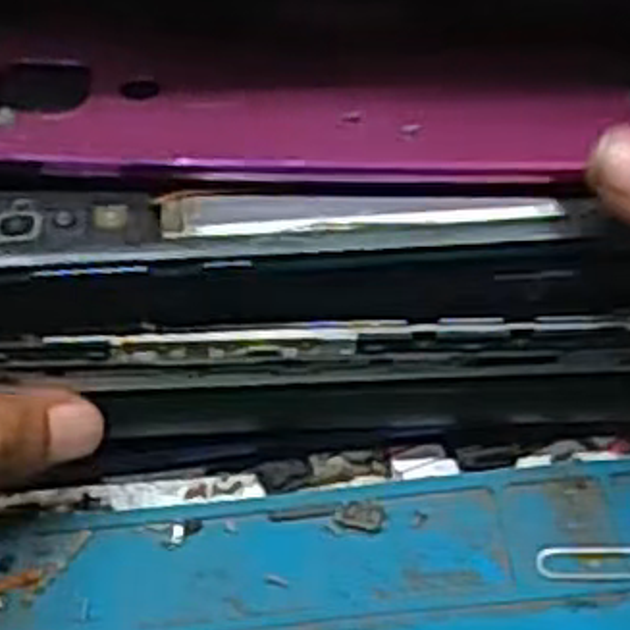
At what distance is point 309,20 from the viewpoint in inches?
11.58

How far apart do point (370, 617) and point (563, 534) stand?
4.5 cm

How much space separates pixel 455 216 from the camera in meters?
0.237

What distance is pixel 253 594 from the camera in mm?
247

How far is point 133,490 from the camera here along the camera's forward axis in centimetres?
27.2

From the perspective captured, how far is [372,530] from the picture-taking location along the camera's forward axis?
0.845ft

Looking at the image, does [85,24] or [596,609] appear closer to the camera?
[596,609]

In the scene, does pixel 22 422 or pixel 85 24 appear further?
pixel 85 24

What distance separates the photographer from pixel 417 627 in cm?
24.0

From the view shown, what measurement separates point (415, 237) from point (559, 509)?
0.070m

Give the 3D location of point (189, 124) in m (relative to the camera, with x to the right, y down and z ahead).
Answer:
(-0.026, -0.040, 0.255)

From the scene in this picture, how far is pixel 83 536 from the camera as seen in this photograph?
0.261 metres

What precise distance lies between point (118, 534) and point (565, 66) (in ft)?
0.473

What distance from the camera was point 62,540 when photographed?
26.1 cm

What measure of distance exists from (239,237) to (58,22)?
9.9 cm

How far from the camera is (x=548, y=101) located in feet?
0.860

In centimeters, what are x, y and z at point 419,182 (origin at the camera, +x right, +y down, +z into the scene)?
(2.1, -2.7, 24.3)

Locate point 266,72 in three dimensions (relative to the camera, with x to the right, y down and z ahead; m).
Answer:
(-0.011, -0.055, 0.274)

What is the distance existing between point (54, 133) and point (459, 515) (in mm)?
118

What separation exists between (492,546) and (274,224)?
0.269 feet
